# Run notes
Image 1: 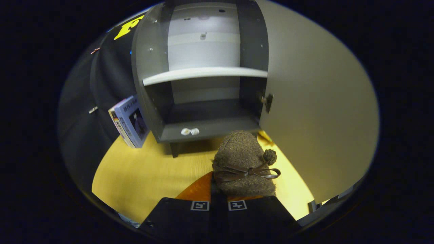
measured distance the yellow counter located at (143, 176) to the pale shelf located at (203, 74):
43 centimeters
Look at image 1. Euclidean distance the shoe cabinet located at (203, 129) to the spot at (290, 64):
31 centimeters
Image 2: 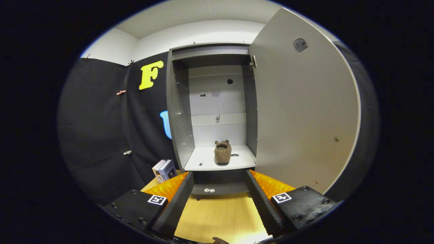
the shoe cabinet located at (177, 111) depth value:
45 centimeters
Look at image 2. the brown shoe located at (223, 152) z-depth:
47 centimeters
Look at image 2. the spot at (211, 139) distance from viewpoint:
71 centimeters
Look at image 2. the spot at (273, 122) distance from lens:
29 centimeters
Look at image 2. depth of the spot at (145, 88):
75 centimeters
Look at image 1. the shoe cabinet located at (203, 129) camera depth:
35 centimeters
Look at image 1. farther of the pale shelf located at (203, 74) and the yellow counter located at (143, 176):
the yellow counter
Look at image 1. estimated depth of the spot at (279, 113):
24 centimeters
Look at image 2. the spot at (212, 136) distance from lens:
71 centimeters
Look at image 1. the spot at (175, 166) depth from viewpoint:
36 centimeters
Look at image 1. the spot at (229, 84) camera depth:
51 centimeters
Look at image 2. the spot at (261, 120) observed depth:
37 centimeters
